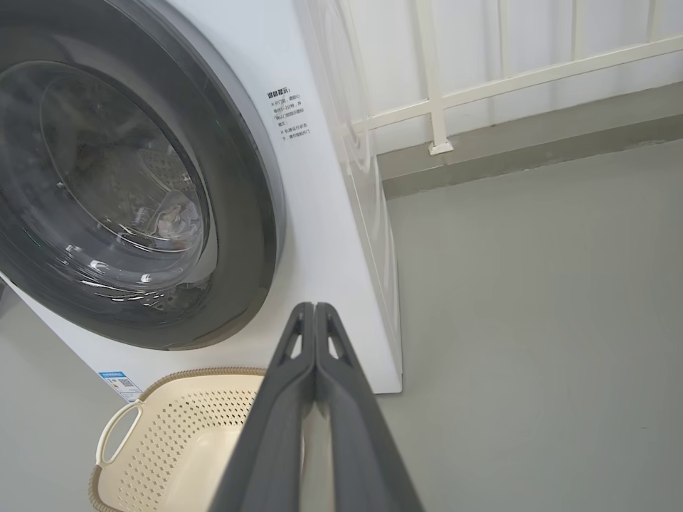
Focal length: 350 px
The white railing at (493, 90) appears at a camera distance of one hundred one centimetres.
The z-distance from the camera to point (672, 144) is ninety-nine centimetres.
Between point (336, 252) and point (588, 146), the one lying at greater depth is point (588, 146).
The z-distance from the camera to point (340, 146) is thirty-six centimetres.
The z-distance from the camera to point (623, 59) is ninety-six centimetres.
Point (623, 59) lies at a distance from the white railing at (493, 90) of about thirty-three centimetres.
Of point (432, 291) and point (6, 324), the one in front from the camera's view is point (432, 291).
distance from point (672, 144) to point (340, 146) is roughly one hundred eleven centimetres
